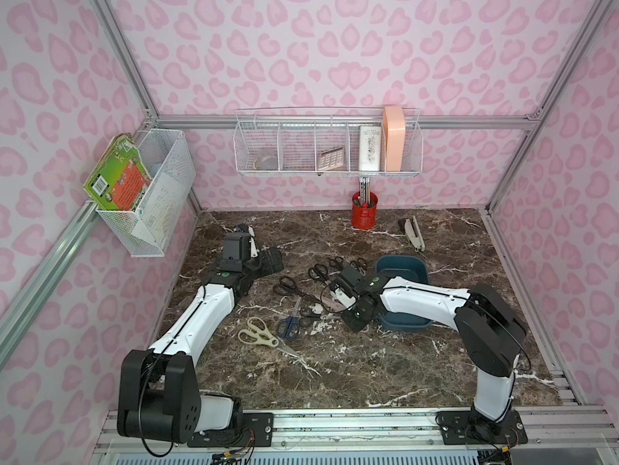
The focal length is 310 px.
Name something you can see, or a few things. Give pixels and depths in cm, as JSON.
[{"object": "green red booklet", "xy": [119, 180], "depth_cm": 73.2}, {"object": "cream handled scissors", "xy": [258, 334], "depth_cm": 90.2}, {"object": "small calculator", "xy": [334, 159], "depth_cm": 95.2}, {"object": "blue handled scissors", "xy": [289, 328], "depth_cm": 91.1}, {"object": "tape roll on shelf", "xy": [266, 161], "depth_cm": 94.4}, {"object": "pink box on shelf", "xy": [394, 115], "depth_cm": 84.3}]
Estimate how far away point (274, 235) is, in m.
1.158
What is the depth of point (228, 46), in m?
0.832
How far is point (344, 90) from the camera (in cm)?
92.3
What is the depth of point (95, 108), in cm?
74.6
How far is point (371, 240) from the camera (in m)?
1.134
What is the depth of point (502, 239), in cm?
118.7
